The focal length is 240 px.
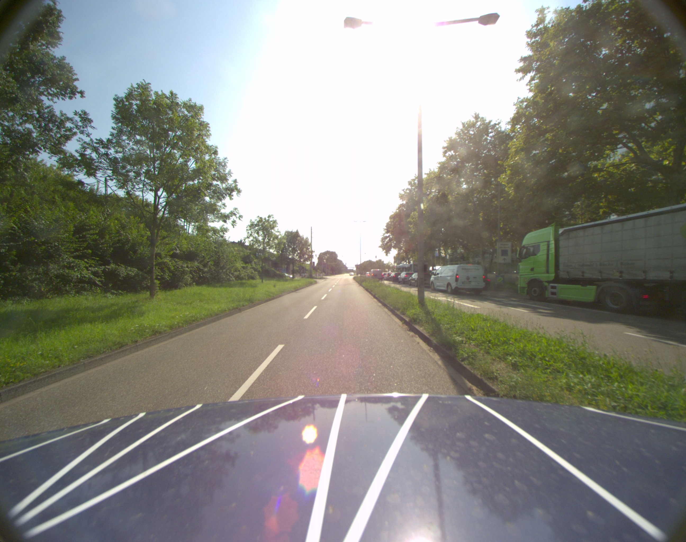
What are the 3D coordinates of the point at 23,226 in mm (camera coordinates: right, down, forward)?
(-13660, -2018, 10259)

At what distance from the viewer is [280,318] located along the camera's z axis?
9.02 meters

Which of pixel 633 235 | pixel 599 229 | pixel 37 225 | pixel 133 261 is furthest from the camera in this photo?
pixel 133 261

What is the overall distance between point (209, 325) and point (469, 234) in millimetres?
25259

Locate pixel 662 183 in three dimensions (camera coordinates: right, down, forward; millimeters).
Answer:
(14940, -4238, 11311)

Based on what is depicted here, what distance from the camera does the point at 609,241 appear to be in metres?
8.95

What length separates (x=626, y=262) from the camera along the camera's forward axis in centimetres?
838

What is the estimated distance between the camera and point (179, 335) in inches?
254

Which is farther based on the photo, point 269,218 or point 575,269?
point 269,218

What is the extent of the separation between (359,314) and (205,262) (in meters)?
14.8

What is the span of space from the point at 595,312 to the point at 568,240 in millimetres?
3173

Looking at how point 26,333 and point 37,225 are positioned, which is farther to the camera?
point 37,225

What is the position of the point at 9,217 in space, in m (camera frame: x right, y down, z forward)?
(-13.61, -2.29, 9.80)

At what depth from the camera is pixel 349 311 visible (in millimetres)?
9895

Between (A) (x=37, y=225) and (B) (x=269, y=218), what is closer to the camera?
(A) (x=37, y=225)

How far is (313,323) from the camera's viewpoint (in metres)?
8.00

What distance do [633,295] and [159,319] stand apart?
616 inches

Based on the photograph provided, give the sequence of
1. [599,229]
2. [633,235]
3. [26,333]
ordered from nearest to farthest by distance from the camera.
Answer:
[26,333] → [633,235] → [599,229]

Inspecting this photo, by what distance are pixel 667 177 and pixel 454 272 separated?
378 inches

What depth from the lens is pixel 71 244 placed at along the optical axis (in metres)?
10.0

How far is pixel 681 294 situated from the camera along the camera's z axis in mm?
7244

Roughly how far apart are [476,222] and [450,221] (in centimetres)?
518

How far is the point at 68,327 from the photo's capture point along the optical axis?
21.2 feet
